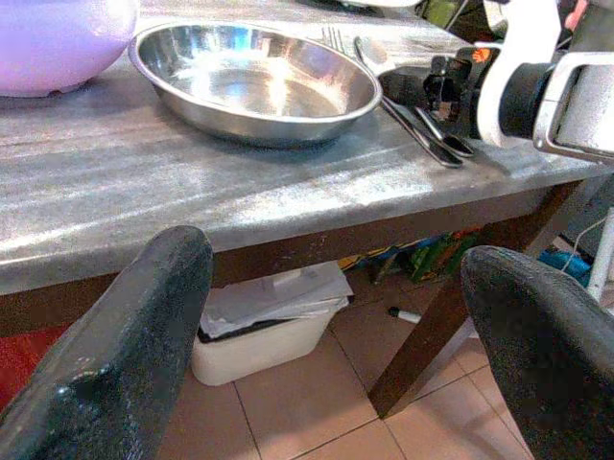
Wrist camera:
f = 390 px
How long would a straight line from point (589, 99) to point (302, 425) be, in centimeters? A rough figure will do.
83 cm.

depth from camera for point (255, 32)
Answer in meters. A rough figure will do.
0.30 m.

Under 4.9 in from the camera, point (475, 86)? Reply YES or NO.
NO.

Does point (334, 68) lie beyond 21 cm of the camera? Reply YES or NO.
YES.

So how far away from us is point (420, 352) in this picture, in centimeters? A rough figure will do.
71 cm.

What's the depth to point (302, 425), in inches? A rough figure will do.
33 in.

